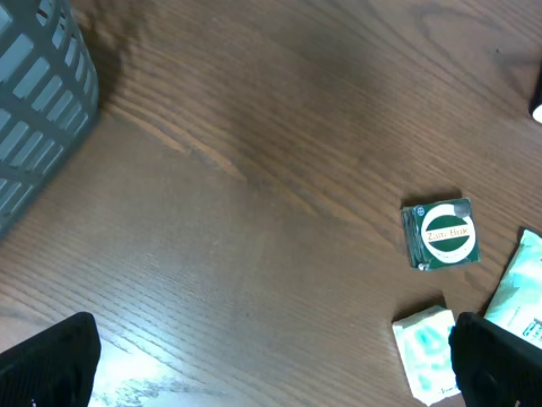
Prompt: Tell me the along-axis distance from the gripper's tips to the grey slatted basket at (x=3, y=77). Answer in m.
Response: 0.120 m

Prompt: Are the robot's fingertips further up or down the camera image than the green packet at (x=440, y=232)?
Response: down

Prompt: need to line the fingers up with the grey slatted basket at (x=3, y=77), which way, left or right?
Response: left

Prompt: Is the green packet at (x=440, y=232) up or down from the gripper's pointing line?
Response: down

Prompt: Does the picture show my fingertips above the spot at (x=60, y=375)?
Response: yes

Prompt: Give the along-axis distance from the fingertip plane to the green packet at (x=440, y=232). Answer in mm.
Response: 227 mm

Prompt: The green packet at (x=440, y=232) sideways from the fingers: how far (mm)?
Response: 160 mm right

